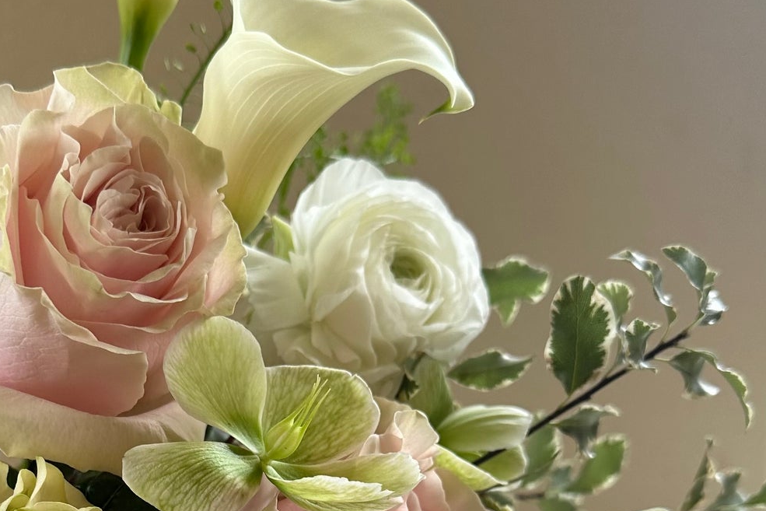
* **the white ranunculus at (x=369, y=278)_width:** 6.7 centimeters
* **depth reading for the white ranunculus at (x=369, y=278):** 51.1 centimeters
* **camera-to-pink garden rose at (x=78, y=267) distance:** 42.0 centimeters
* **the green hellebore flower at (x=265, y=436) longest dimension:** 6.5 centimeters
